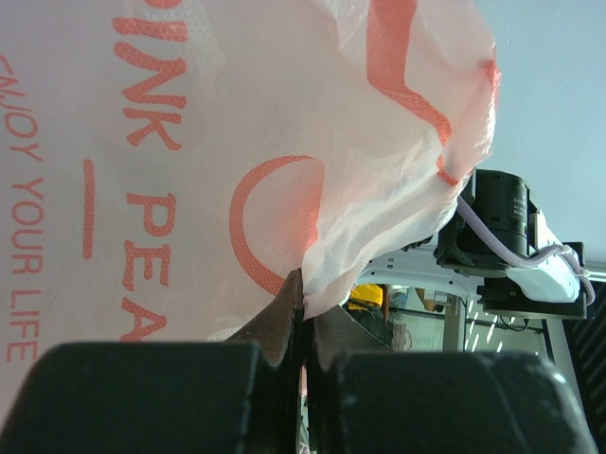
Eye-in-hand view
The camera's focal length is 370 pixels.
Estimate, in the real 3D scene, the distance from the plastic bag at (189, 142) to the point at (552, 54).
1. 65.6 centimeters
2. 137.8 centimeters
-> 1
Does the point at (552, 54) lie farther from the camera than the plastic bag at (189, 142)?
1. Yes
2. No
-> 1
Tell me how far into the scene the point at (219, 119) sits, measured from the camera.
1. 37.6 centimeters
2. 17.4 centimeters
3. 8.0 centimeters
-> 2
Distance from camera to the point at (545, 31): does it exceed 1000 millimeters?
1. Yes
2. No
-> 2
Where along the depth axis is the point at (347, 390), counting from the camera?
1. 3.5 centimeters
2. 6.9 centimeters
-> 1
